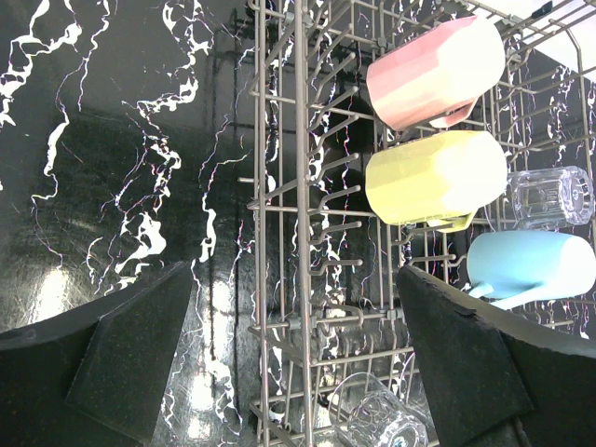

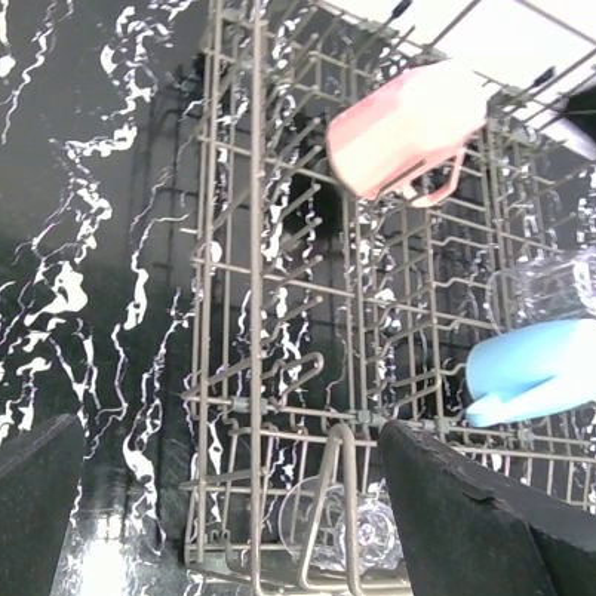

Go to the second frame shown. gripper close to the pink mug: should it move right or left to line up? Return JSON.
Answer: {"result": "right"}
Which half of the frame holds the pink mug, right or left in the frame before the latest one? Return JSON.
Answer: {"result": "right"}
